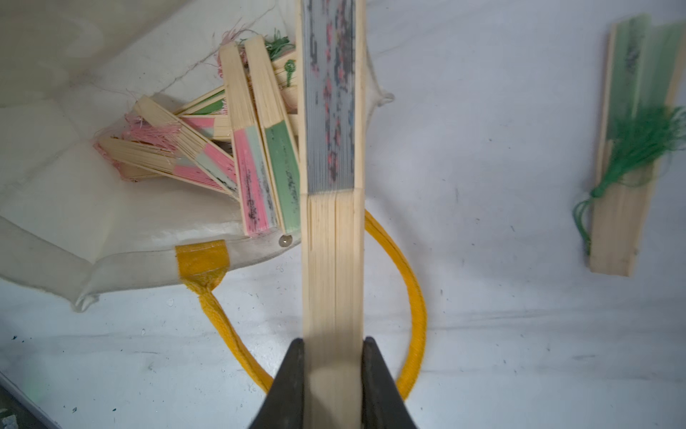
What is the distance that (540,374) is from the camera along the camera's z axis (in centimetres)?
18.9

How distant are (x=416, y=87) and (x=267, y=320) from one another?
285 mm

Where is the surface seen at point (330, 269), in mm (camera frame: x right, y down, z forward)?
(-2, 19, 90)

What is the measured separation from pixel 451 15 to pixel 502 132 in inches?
5.79

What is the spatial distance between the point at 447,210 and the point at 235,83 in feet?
0.796

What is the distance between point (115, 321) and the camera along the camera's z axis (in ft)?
0.995

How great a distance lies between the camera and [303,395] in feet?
0.271

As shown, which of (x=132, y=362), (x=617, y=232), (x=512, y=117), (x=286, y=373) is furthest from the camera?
(x=132, y=362)

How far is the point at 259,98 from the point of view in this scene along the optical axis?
0.235 metres

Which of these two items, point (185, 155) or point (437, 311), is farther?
point (185, 155)

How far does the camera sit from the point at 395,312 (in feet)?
0.733

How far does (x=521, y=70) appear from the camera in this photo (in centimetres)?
24.2

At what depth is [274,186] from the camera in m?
0.220

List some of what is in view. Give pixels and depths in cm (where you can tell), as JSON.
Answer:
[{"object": "dark-printed fan", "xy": [330, 111], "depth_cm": 9.3}, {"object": "green fan", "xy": [627, 167]}]

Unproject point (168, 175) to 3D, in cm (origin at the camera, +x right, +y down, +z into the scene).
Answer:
(-18.1, -4.0, 26.0)

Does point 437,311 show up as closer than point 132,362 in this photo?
Yes

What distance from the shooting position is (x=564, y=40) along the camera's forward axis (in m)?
0.238

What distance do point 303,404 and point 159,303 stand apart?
0.297 m
